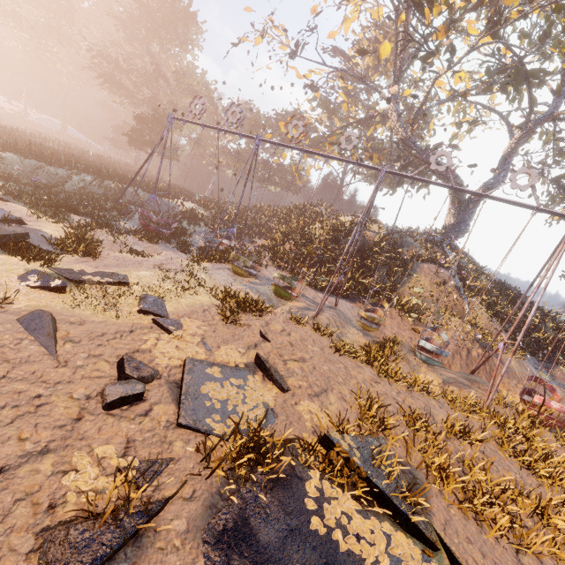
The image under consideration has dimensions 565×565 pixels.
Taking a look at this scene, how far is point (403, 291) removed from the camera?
55.6 ft

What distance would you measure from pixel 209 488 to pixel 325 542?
1.47 metres

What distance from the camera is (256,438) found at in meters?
4.19

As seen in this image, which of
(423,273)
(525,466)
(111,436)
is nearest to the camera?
(111,436)

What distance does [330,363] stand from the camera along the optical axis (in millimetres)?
7824

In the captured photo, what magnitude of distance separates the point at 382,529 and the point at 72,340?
5.72m

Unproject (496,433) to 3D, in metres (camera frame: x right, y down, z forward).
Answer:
(5.14, 3.62, 6.79)

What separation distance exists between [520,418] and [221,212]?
79.0 ft

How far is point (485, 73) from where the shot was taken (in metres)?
18.2

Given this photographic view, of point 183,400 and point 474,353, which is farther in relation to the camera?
point 474,353

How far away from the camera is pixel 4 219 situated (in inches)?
345

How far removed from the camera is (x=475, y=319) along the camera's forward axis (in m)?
15.3

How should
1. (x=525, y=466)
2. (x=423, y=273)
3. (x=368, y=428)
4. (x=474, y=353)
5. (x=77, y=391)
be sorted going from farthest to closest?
(x=423, y=273)
(x=474, y=353)
(x=525, y=466)
(x=368, y=428)
(x=77, y=391)

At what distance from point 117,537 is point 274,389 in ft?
11.3

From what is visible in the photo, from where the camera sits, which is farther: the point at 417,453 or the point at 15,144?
the point at 15,144

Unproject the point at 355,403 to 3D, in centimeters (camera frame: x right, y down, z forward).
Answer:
(154, 256, 596)

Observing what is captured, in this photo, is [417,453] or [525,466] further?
[525,466]

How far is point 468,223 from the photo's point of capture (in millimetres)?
22578

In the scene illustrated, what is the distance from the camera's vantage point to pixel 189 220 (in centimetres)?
2039

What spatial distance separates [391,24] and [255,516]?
166ft

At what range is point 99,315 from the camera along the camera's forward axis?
20.5 ft

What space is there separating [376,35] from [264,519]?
5314 centimetres

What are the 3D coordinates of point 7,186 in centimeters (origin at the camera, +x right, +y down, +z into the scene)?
(-1369, -477, 1406)
